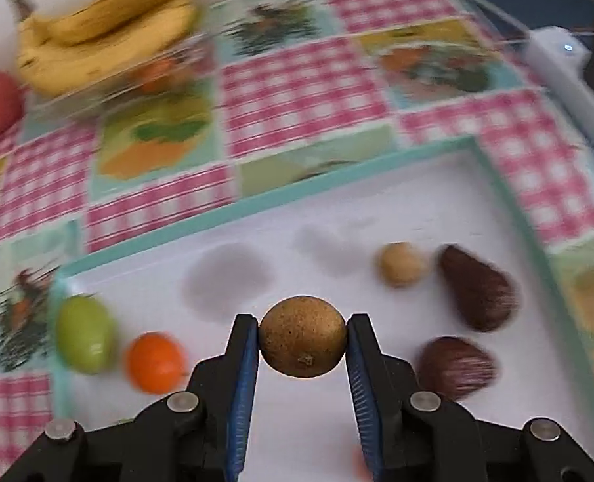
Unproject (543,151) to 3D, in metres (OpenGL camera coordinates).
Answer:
(0.176, 0.062, -0.244)

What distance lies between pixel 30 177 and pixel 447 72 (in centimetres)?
38.4

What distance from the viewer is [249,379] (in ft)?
0.319

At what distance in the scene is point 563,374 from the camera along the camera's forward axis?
0.184 metres

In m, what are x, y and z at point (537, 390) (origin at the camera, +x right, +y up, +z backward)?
(0.134, -0.085, -0.185)

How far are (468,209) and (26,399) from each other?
0.337 meters

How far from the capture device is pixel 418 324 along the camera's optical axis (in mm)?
214

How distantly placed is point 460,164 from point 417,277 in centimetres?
8.9

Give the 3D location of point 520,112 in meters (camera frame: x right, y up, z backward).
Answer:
(0.168, 0.095, -0.258)

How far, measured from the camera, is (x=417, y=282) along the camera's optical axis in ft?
0.736

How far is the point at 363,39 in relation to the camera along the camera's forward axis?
330mm

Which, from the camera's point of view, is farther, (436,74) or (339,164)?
(436,74)

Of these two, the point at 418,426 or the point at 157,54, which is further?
the point at 157,54

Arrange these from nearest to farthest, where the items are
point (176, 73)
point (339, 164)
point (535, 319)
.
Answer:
point (535, 319) < point (339, 164) < point (176, 73)

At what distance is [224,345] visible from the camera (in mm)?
228

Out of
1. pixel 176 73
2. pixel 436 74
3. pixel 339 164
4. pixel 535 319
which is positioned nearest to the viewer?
pixel 535 319

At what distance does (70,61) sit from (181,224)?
0.196 metres

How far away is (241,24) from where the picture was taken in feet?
1.219

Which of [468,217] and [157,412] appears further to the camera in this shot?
[468,217]

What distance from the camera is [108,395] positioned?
0.223 metres

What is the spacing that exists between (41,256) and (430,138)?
313 millimetres

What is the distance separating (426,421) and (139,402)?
201 mm

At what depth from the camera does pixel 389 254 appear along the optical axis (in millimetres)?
214
